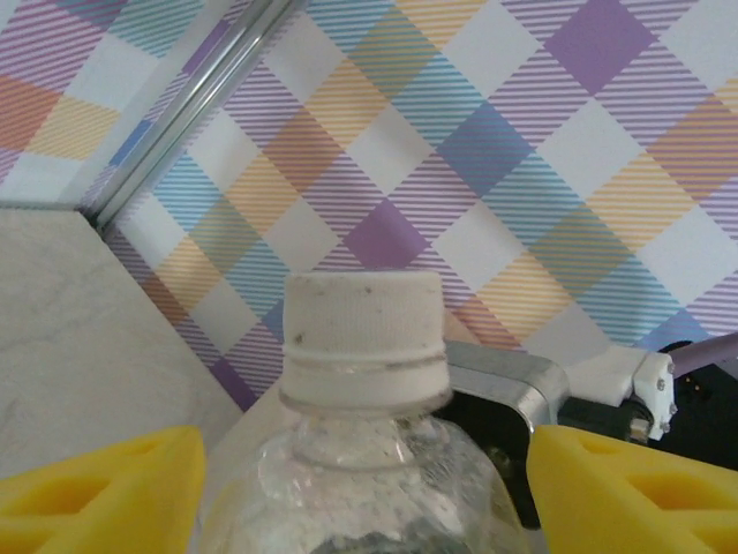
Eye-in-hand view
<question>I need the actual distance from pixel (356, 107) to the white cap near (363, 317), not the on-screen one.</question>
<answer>As the crow flies, pixel (356, 107) to the white cap near (363, 317) is 57.5 cm.</answer>
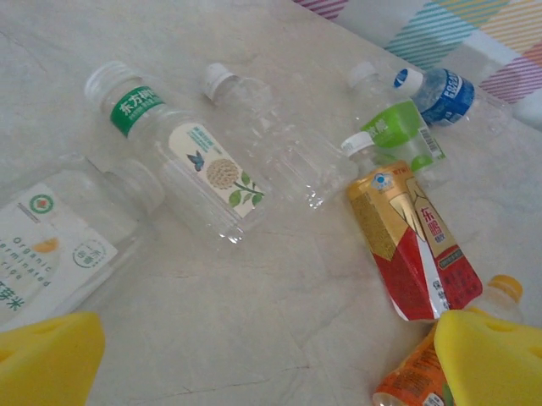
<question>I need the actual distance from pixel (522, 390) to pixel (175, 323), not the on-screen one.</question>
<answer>As the crow flies, pixel (522, 390) to pixel (175, 323) is 21.7 cm.</answer>
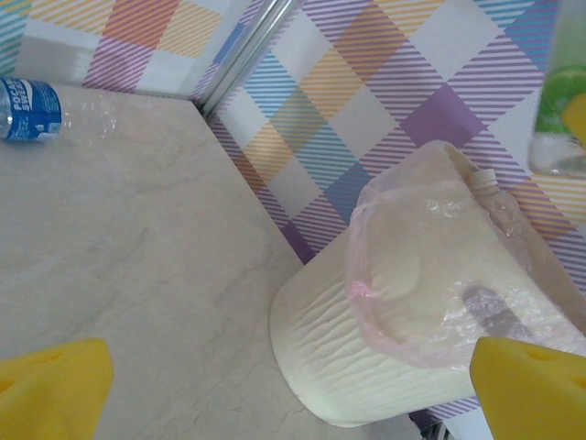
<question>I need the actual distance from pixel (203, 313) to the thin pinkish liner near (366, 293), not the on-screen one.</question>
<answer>As the crow flies, pixel (203, 313) to the thin pinkish liner near (366, 293) is 19.6 cm.</answer>
